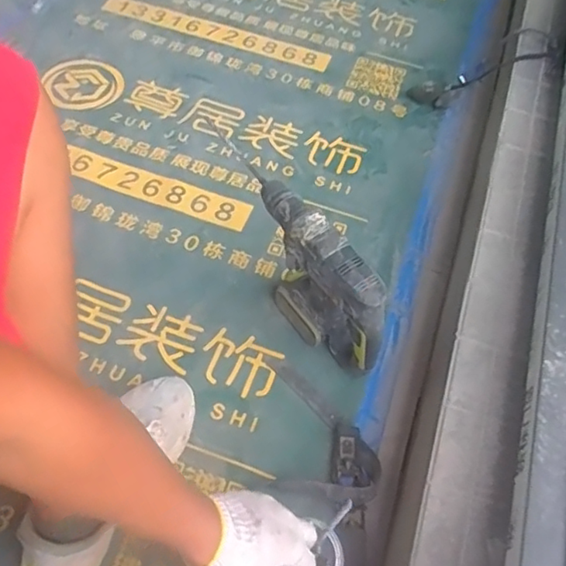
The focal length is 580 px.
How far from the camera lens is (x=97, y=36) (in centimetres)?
125.0

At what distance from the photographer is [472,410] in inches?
27.45

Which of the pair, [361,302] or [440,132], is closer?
[361,302]

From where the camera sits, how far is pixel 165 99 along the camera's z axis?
1.17 meters

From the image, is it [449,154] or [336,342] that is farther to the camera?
[449,154]

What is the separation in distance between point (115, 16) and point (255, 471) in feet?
3.44

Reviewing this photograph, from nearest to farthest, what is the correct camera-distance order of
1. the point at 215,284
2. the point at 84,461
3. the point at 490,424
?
the point at 84,461 → the point at 490,424 → the point at 215,284

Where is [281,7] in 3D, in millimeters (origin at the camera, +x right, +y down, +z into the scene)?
(-4, -637, 1330)

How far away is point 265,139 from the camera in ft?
3.67

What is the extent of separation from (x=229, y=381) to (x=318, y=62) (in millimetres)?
749

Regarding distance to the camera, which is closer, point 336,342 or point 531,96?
point 336,342

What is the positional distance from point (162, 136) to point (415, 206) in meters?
0.50

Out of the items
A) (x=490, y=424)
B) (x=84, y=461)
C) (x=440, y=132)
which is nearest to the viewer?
(x=84, y=461)

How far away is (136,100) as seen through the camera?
3.798ft

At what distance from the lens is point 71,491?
391 millimetres

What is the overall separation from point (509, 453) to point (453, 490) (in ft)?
0.27

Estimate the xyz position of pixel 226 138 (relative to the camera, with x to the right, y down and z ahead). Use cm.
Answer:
(-10.9, -28.1, 111.6)

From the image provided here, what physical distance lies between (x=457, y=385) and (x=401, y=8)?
1005 millimetres

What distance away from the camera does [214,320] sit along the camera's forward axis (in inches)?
35.55

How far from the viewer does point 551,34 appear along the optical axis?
108.2 cm

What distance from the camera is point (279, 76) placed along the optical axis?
3.999ft

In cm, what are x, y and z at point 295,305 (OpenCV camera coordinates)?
(2.0, 3.5, 87.8)

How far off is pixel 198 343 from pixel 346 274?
27.6cm
